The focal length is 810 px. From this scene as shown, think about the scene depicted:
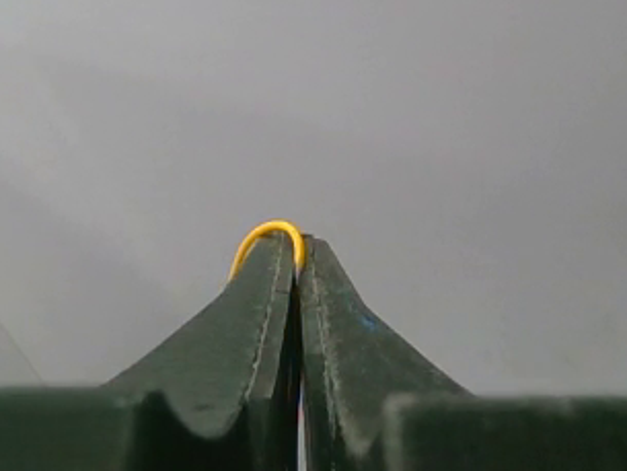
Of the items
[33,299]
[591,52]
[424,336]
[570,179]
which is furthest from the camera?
[33,299]

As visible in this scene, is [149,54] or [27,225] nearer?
[149,54]

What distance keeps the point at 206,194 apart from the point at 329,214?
13.1 centimetres

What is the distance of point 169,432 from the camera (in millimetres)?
36

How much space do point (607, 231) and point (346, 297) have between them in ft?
2.355

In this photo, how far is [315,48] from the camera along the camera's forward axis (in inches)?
29.03

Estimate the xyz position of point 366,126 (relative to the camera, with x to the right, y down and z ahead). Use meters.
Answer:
(0.051, -0.105, 0.767)

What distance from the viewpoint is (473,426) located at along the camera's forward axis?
3.4 cm

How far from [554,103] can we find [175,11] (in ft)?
1.180

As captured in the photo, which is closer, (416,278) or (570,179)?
(570,179)

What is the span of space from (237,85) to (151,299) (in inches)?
11.26

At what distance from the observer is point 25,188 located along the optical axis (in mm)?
882

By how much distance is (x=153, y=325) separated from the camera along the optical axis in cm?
94.1

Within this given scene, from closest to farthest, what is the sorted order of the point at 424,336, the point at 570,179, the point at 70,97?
the point at 570,179 < the point at 70,97 < the point at 424,336

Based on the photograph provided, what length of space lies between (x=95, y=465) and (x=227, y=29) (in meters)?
0.743

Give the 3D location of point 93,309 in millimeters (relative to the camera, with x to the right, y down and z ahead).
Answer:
(-256, 85, 948)

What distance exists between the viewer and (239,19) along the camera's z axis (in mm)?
737

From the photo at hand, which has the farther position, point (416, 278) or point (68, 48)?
point (416, 278)

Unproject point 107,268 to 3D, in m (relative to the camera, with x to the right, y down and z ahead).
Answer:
(-0.232, 0.036, 0.914)

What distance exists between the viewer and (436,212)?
79.8 centimetres

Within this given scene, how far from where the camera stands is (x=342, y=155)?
78.6cm

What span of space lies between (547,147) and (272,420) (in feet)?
2.338

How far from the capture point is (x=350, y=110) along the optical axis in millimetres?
762
